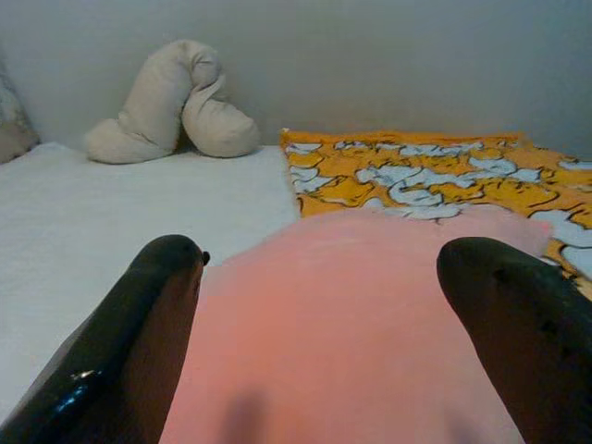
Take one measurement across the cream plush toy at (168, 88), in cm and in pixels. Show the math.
Actual size ≈ 26.5 cm
Opposite edges: (166, 46), (172, 152)
Size in the image = √((172 - 166)² + (152 - 46)²) = 106 px
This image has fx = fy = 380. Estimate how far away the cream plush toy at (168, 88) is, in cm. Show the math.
Distance = focal length · actual size / size in the image = 380 · 26.5 / 106 = 95.0 cm
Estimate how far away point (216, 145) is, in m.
0.970
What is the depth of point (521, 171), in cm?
84.3
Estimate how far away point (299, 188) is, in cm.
76.1
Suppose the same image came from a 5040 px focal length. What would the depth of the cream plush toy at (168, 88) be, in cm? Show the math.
Distance = focal length · actual size / size in the image = 5040 · 26.5 / 106 = 1260.0 cm
